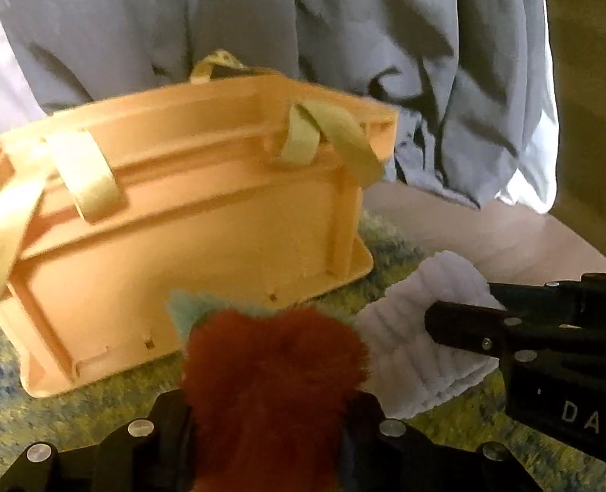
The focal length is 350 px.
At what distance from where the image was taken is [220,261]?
0.212 metres

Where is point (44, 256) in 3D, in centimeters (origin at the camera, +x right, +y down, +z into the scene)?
(-12.9, 0.3, 14.2)

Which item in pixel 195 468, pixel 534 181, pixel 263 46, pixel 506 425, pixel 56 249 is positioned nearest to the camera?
pixel 195 468

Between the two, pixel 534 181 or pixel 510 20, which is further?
pixel 534 181

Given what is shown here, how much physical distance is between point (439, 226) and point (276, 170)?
27.0 cm

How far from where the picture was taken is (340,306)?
26.7 centimetres

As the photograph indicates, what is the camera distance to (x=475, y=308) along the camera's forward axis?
0.125 meters

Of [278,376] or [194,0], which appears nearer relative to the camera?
[278,376]

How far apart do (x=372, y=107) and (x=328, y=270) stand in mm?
130

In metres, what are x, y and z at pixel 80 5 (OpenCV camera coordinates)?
(-0.196, -0.233, 0.220)

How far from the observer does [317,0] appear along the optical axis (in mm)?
371

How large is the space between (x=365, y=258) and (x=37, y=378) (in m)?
0.268

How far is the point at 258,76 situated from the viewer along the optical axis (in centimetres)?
32.6

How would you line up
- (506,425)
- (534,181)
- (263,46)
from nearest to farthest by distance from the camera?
(506,425) < (263,46) < (534,181)

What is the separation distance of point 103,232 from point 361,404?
14.3 centimetres

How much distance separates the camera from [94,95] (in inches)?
11.73

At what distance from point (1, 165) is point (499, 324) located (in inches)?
13.26

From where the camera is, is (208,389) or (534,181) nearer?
(208,389)

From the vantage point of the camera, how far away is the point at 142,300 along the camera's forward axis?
7.61 inches

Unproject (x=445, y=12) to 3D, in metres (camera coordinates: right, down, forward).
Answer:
(0.179, -0.285, 0.332)

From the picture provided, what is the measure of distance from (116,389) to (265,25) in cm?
37.1

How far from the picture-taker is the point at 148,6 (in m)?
0.268

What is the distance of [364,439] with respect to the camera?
0.075 m
